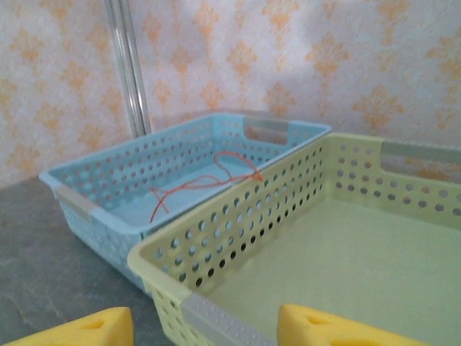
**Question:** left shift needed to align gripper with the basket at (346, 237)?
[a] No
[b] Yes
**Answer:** a

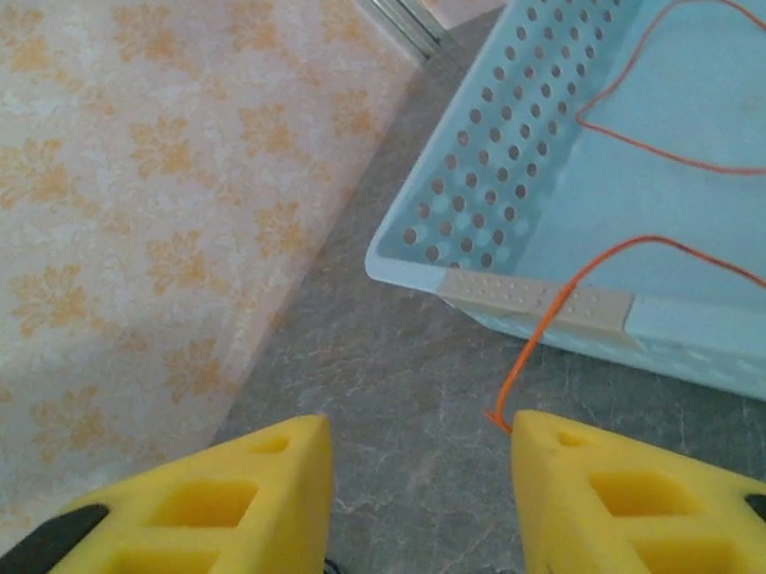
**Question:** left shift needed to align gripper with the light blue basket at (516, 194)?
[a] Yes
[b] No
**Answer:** b

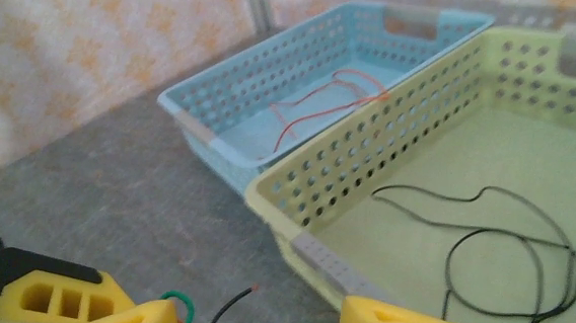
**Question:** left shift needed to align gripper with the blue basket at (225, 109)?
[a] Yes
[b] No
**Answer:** a

